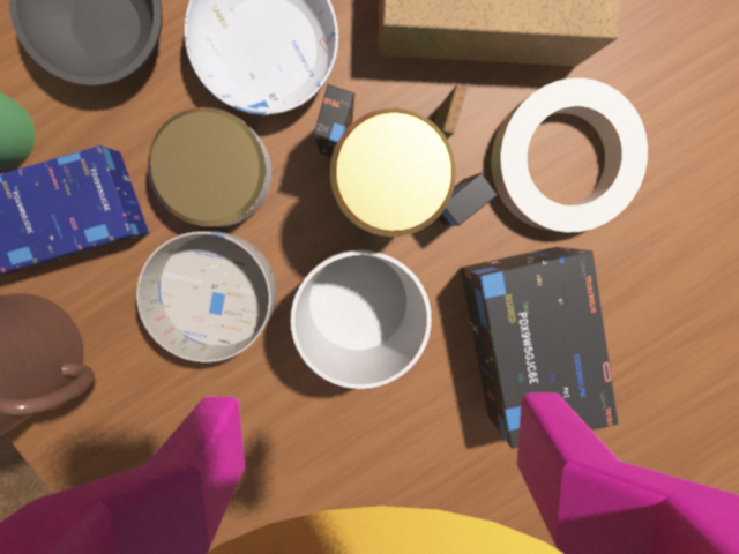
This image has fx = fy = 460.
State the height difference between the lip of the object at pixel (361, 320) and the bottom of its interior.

0.071 metres

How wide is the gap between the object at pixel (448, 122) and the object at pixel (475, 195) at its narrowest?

0.033 metres

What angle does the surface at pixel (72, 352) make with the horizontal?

88°

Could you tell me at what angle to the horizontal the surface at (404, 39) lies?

90°

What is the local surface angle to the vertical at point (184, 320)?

90°

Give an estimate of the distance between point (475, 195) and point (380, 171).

0.094 metres

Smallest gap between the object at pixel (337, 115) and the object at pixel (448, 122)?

0.063 metres

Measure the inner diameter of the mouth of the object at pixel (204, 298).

0.094 metres

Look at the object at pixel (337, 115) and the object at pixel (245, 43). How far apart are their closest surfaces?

0.013 metres

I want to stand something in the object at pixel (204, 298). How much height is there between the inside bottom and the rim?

0.037 metres

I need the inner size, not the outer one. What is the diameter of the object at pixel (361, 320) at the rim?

0.089 metres

